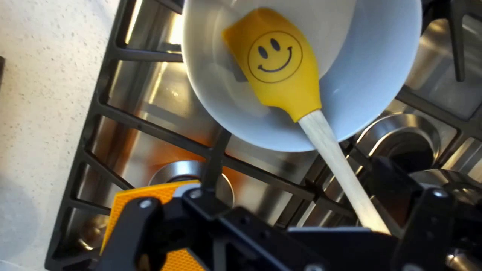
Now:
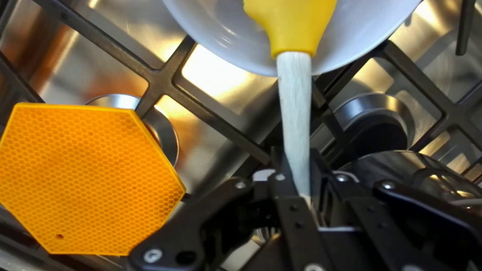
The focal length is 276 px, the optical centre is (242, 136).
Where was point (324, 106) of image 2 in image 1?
[349, 146]
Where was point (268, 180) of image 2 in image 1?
on the gripper
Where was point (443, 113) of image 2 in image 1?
[458, 130]
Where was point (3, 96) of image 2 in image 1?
[101, 185]
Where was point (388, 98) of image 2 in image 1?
[408, 116]
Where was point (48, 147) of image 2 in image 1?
hidden
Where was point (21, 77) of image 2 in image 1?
[115, 173]
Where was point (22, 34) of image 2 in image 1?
[107, 138]
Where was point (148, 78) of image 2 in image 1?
[206, 156]
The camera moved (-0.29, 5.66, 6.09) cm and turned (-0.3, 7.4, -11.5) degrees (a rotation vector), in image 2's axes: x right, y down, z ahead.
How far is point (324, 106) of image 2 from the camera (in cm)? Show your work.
Same point in image 1: (349, 146)
Lens distortion: small
Corrected for the turn = (349, 146) rotated by (0.3, -7.4, 11.5) degrees = (306, 161)
Parallax in y = 161 - 106 = 55 px
Pixels from centre = 161 - 136 = 25 px
Depth = (focal length × move down - pixels from centre × move ahead) / parallax = (276 × 5.66 - 25 × 6.09) / 55 = (1562.16 - 152.25) / 55 = 1409.91 / 55 = 25.6 cm
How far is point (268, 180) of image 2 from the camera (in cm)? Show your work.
Same point in image 1: it moves with the camera, so can't triangulate
Depth by eye ≈ 12.7 cm
